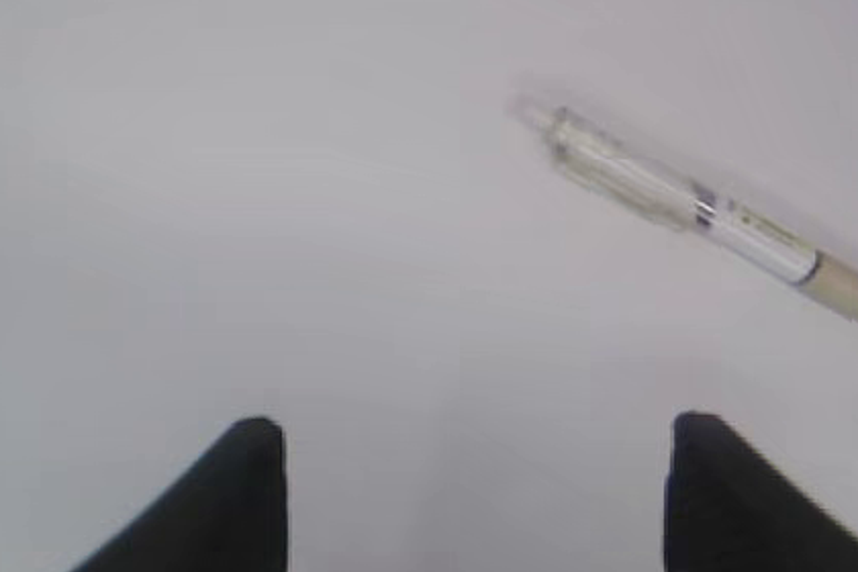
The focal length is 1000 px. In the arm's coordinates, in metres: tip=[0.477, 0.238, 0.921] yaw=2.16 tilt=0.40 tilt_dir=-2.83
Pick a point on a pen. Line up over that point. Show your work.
Pen: at (589, 156)
Spot straight below the gripper: (405, 348)
Gap right in the image: about 0.049 m
Gap up in the image: about 0.054 m
Image right, in the arm's axes = (cos(yaw), sin(yaw)) = (cos(2.16), sin(2.16)) = (-0.556, 0.831)
Image up, in the arm's axes = (-sin(yaw), cos(yaw)) = (-0.831, -0.556)
Move = gap right * image right + gap up * image up = 0.049 * (-0.556, 0.831) + 0.054 * (-0.831, -0.556) = (-0.072, 0.011) m
New position = tip + move = (0.477, 0.238) + (-0.072, 0.011) = (0.405, 0.249) m
Length of the move = sqrt((-0.072)^2 + 0.011^2) = 0.073 m
Lined up to begin with (within 0.02 m)? 0.073 >= 0.02, so no
